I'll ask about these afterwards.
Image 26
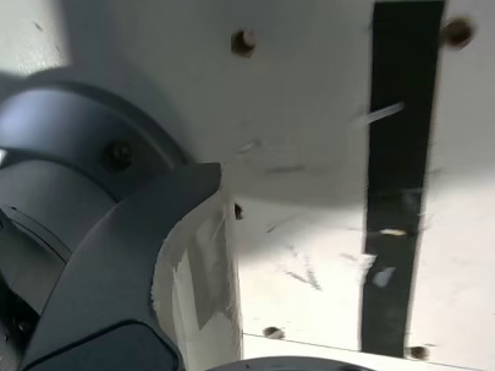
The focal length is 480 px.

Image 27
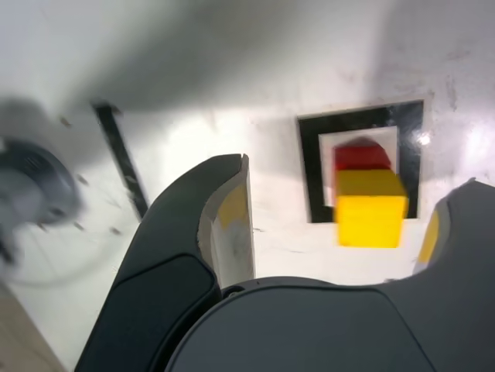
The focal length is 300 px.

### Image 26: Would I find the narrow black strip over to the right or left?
right

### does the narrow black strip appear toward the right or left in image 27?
left

